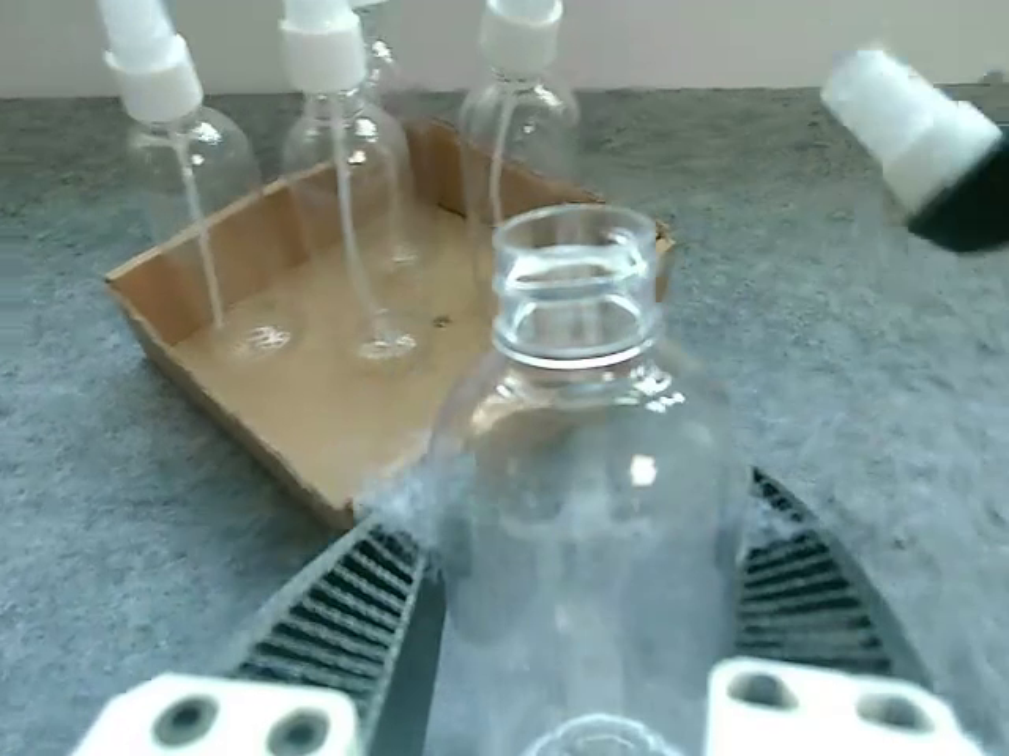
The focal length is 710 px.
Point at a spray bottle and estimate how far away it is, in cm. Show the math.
Pixel: (521, 117)
Opposite edges: (464, 150), (576, 150)
Apparent span = 576 - 464 = 112 px
Physical span ≈ 3.8 cm
Depth = focal length * physical span / apparent span = 710 * 3.8 / 112 = 24.1 cm
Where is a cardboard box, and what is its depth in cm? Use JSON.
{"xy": [331, 426], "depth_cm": 26.4}
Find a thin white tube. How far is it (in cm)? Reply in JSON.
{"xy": [194, 205], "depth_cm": 23.5}
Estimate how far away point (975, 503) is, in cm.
23.0
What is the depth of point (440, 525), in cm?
10.8
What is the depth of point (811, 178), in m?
0.355
